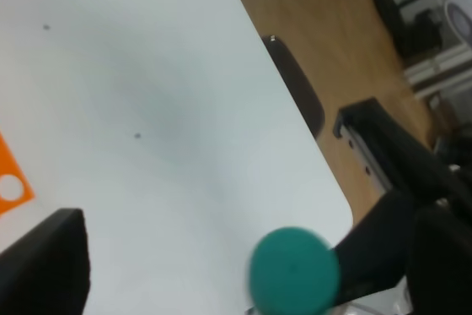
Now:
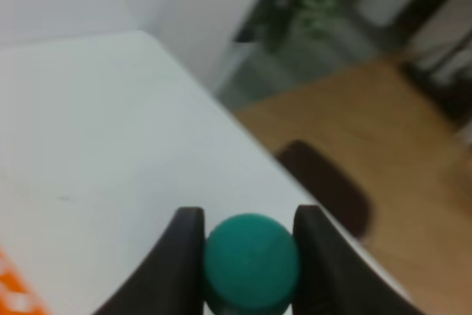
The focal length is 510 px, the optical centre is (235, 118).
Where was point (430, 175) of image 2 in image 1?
[369, 103]
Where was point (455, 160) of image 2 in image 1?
[395, 95]
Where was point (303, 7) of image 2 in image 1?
out of view
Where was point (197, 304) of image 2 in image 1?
on the gripper
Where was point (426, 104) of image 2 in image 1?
[387, 35]
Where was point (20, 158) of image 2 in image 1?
out of view
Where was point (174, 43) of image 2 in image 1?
out of view
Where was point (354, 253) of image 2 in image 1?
on the gripper
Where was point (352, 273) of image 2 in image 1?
on the gripper
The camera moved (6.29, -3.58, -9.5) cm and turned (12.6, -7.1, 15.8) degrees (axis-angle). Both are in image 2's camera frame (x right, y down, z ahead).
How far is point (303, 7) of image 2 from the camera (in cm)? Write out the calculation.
Match in image 1: out of view, so can't triangulate
Depth by eye: about 308.9 cm
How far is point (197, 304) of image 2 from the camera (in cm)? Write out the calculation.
Match in image 1: it moves with the camera, so can't triangulate
Depth by eye: about 10.5 cm
